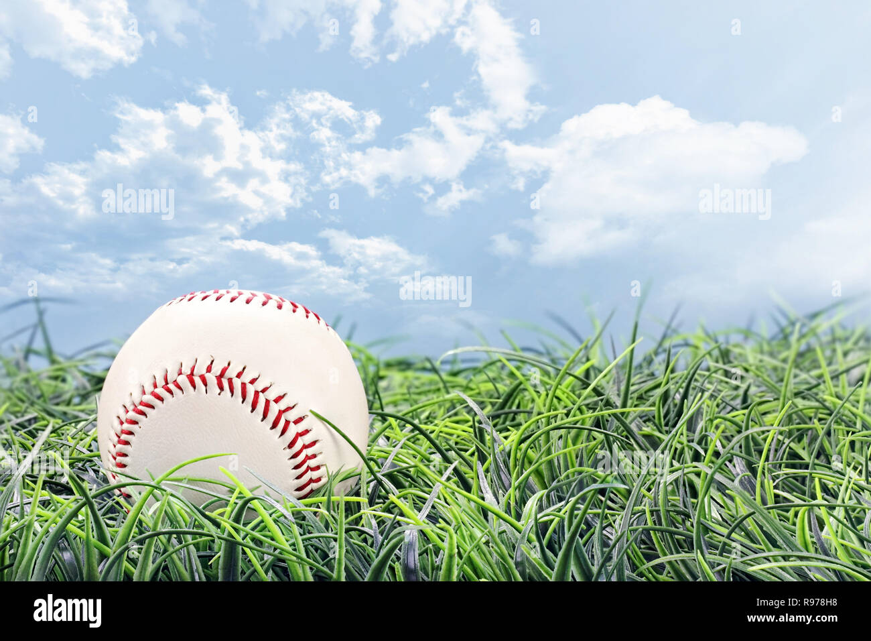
How far does the camera sit from the white leather baseball @ column 234, row 394?
~27.4 cm.
Length of the straight line joining the spot at pixel column 310, row 446 and the white leather baseball @ column 234, row 394?
~2.5 cm.
Camera-to-spot at pixel column 295, row 357 range?
~28.2 cm.
What is the distance between the camera and the spot at pixel column 310, row 446?
~27.9 cm.
Please verify whether the lens is less than 70 cm from the spot at pixel column 594, row 443.
Yes.
